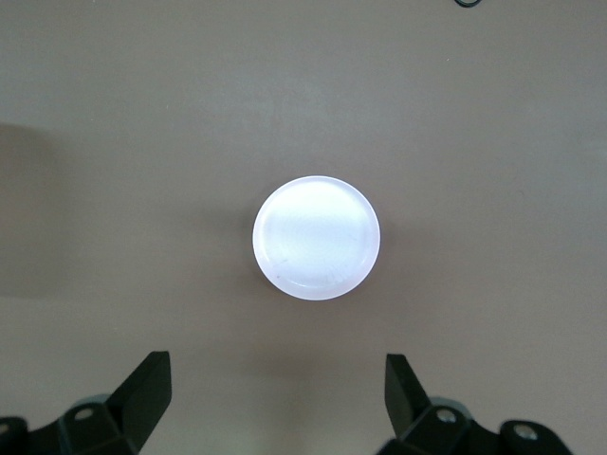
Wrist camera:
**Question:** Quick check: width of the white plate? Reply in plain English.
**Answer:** Probably around 18.4 cm.

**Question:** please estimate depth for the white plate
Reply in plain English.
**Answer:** About 54.2 cm.

